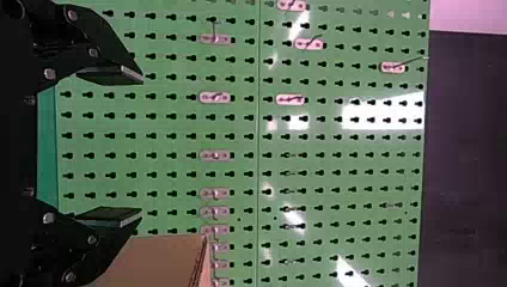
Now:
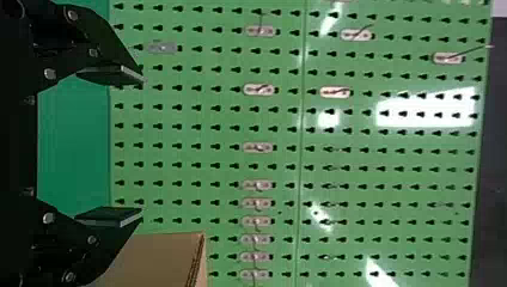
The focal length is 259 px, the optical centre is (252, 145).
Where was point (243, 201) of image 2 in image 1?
[201, 210]
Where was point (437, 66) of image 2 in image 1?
[383, 74]
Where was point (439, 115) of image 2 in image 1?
[387, 120]
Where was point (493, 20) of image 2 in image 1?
[429, 33]
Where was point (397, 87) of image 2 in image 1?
[349, 95]
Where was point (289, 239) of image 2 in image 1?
[249, 246]
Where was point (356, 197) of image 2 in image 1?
[314, 201]
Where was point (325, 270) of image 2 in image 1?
[286, 275]
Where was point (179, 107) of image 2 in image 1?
[133, 115]
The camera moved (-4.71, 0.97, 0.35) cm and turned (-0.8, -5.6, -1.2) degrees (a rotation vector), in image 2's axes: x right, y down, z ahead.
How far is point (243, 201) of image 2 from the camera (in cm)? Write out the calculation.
Same point in image 1: (201, 210)
Lens distortion: small
Corrected for the turn = (201, 210) rotated by (0.8, 5.6, 1.2) degrees = (226, 204)
Parallax in x = 226 - 243 = -17 px
Pixels from centre = 226 - 252 = -26 px
Depth = (focal length · move right - pixels from centre · move ahead) / parallax = (259 · (-4.71) - (-26) · 0.35) / (-17) = (-1219.89 - (-9.1)) / (-17) = -1210.79 / (-17) = 71.2 cm
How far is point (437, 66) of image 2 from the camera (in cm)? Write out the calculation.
Same point in image 1: (383, 74)
Lens distortion: small
Corrected for the turn = (383, 74) rotated by (0.8, 5.6, 1.2) degrees = (419, 69)
Parallax in x = 419 - 437 = -18 px
Pixels from centre = 419 - 252 = 167 px
Depth = (focal length · move right - pixels from centre · move ahead) / parallax = (259 · (-4.71) - 167 · 0.35) / (-18) = (-1219.89 - 58.45) / (-18) = -1278.34 / (-18) = 71.0 cm
